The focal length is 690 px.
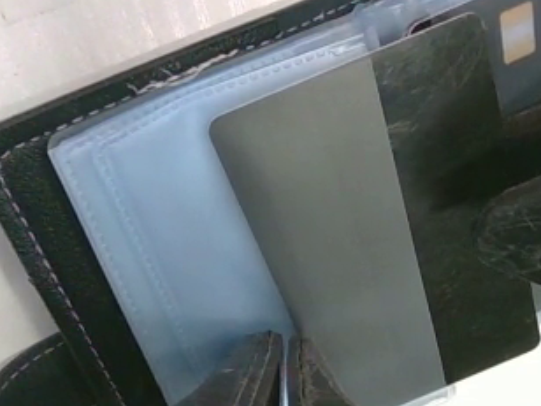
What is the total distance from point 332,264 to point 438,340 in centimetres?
3.5

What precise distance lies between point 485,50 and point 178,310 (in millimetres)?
78

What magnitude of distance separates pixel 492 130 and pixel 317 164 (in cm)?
3.8

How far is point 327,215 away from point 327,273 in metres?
0.013

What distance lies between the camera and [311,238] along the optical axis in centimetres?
13.8

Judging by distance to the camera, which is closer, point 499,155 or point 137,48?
point 137,48

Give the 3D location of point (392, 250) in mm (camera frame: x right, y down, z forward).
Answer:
(26, 10, 144)

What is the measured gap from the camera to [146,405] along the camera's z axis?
13.8 cm

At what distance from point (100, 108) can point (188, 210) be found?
2.4 cm

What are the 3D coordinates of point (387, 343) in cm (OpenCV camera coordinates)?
(2.7, 3.2, 15.3)

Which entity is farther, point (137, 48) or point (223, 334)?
point (223, 334)

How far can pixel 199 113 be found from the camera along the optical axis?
123mm

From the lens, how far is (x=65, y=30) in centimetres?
11.4

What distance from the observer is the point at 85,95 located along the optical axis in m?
0.117

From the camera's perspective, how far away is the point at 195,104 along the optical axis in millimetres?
122

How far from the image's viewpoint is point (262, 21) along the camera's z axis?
127mm

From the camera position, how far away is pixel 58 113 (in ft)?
0.381

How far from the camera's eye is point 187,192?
0.416ft

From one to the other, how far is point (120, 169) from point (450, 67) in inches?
2.54

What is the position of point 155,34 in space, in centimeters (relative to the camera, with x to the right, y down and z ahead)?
(-1.9, -2.8, 12.1)

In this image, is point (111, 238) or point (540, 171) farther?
point (540, 171)
